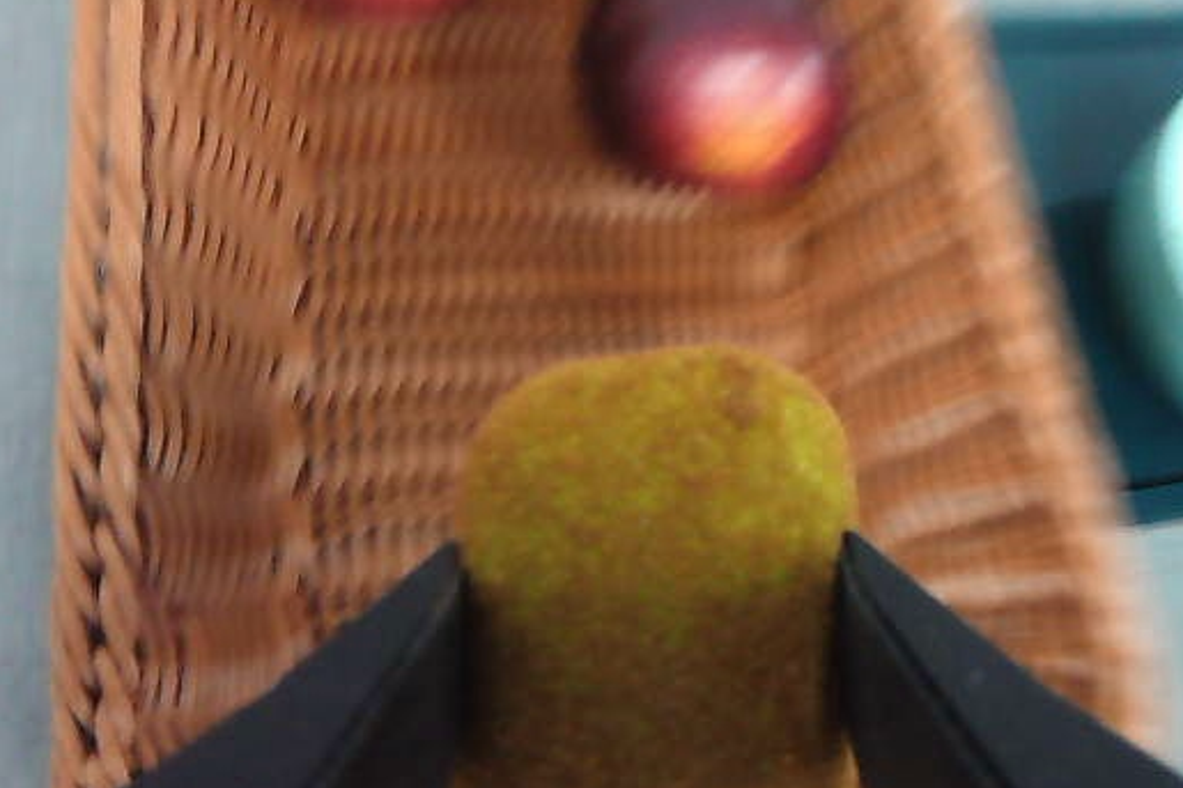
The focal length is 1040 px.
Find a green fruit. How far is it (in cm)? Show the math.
Pixel: (655, 511)
Edges: (472, 606), (831, 612)
Span in pixels = sqrt((831 - 472)^2 + (612 - 606)^2) = 359 px
Actual span ≈ 3.8 cm
Distance from the camera = focal length * actual span / span in pixels = 1040 * 3.8 / 359 = 11.0 cm
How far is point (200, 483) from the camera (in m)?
0.200
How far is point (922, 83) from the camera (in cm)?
24.9
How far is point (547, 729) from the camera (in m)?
0.106
